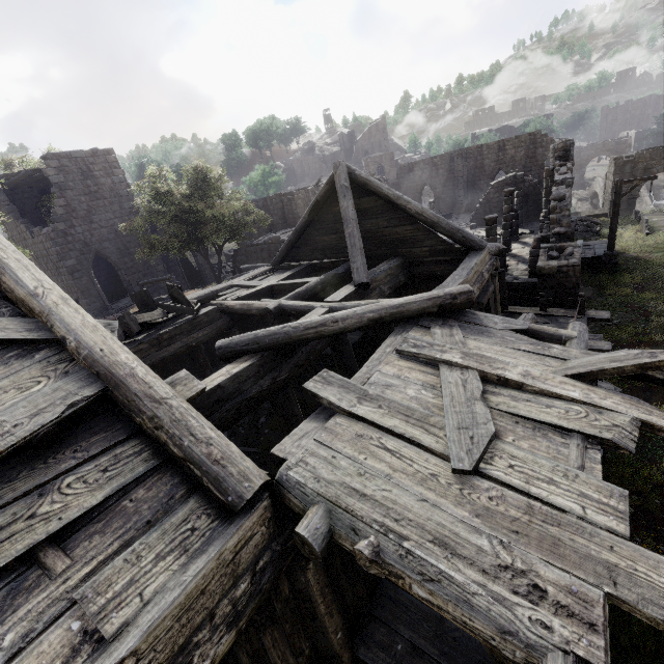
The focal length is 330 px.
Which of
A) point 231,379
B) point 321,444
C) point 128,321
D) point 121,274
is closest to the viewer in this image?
point 321,444

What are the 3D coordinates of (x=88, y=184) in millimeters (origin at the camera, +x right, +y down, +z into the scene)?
(-15389, -9352, 21000)

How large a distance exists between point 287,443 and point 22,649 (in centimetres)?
233

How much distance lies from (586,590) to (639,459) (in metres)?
8.47

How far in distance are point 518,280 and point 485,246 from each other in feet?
18.5

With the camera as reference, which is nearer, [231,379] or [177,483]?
[177,483]

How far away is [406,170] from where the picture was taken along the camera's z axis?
41.4 meters

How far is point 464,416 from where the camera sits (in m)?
3.73

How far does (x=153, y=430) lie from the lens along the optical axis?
129 inches

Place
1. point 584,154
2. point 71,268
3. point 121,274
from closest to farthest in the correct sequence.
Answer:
point 71,268 < point 121,274 < point 584,154

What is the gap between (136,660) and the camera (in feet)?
7.42

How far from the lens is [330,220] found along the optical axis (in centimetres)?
1213

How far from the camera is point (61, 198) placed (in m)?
19.9

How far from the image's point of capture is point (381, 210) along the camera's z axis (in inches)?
427

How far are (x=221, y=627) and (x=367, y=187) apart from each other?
1075 centimetres

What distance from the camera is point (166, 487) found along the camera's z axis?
3.13 m

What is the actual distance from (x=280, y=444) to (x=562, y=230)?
50.7 feet

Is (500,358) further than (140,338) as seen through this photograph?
No

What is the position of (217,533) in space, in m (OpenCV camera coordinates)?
(-0.99, 1.74, 2.86)

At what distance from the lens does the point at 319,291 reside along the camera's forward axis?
10102 millimetres

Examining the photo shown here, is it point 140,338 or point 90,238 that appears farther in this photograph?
point 90,238

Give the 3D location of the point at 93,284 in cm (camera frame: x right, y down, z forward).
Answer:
(-1540, -305, 2147)

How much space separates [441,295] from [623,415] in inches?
120
